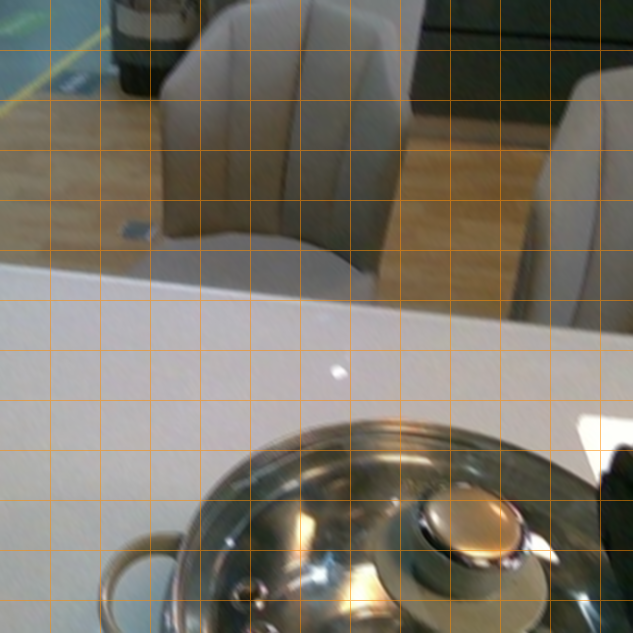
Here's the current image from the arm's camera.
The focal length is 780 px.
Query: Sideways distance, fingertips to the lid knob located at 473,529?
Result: Right: 0.095 m.
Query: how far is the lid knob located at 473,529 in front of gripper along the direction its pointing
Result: ~0.139 m.
